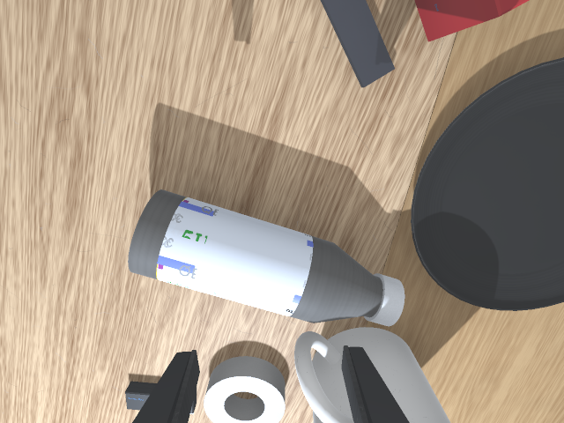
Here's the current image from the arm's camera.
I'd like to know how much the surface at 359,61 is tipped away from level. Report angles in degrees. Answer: around 1°
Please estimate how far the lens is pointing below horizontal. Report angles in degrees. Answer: around 69°
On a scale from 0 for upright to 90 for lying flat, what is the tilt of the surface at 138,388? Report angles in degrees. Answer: around 1°
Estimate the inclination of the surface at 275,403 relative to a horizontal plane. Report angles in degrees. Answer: around 0°
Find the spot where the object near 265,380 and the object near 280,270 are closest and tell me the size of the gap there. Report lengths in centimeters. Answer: around 7.4 cm
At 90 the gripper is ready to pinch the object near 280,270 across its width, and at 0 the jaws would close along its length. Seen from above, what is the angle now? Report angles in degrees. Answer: around 19°
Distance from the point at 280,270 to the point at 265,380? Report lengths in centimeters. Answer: around 11.8 cm
